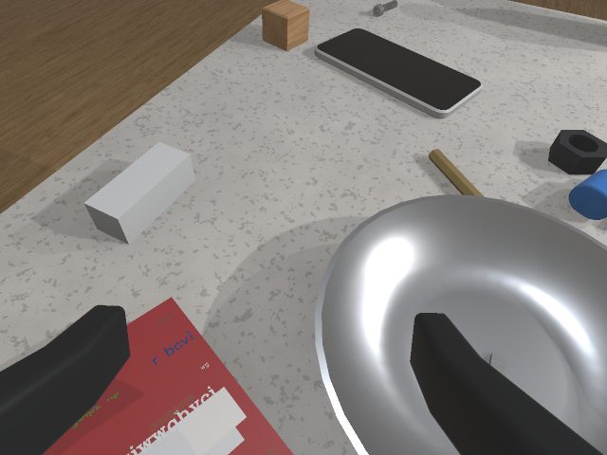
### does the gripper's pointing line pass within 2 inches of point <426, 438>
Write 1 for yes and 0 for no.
0

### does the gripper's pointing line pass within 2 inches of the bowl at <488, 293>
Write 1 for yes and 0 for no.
0

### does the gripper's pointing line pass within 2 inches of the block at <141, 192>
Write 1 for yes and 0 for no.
0

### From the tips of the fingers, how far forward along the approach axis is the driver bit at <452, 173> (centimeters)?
18.4 centimeters

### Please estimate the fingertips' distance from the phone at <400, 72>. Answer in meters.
0.324 meters

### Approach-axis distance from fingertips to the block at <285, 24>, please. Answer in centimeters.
32.0 centimeters

